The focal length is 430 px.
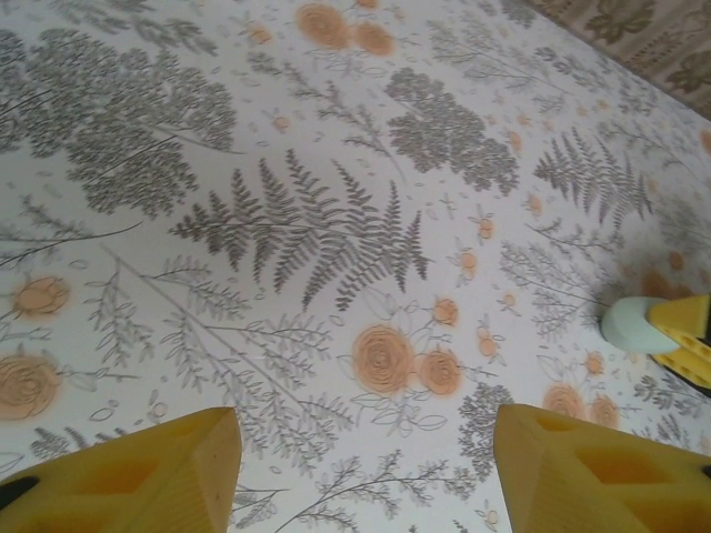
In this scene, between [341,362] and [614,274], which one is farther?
[614,274]

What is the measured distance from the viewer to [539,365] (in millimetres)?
307

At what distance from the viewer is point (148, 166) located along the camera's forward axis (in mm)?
231

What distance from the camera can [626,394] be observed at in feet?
1.103

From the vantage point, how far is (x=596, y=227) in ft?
1.246

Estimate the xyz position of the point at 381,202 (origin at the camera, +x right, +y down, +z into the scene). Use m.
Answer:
(0.015, -0.043, 0.289)

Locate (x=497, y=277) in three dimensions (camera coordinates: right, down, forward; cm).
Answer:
(10.0, 0.7, 31.4)

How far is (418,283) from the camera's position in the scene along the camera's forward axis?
0.283m

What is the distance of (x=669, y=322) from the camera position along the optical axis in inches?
12.16

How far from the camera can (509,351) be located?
299 mm

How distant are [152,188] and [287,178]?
0.076 m

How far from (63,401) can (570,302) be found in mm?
333

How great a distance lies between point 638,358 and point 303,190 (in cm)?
30.5

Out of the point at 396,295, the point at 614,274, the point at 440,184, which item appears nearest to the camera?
the point at 396,295

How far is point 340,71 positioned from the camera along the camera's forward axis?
30.7 cm

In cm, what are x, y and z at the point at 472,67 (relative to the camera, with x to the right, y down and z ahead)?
(9.8, -17.3, 37.1)

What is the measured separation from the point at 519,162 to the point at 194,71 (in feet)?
0.839

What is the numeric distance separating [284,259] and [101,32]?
0.536 feet

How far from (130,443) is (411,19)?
376 mm

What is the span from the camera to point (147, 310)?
0.211 meters

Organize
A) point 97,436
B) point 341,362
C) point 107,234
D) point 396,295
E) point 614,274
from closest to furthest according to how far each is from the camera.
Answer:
point 97,436
point 107,234
point 341,362
point 396,295
point 614,274

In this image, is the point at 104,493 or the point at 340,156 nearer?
the point at 104,493

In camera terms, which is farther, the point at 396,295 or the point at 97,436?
the point at 396,295
